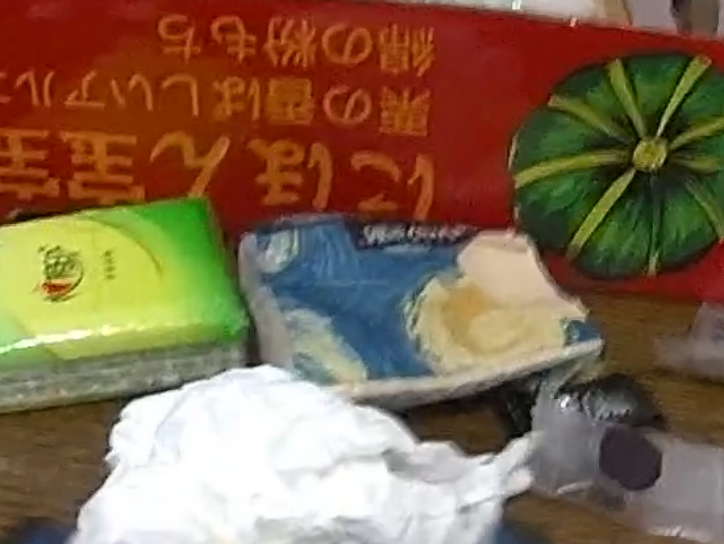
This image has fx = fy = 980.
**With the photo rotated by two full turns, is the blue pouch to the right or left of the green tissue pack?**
right

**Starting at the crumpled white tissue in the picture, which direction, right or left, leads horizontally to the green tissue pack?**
left

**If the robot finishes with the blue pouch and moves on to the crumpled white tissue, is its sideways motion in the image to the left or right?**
left

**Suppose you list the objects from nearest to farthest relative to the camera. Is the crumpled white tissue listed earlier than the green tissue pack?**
yes

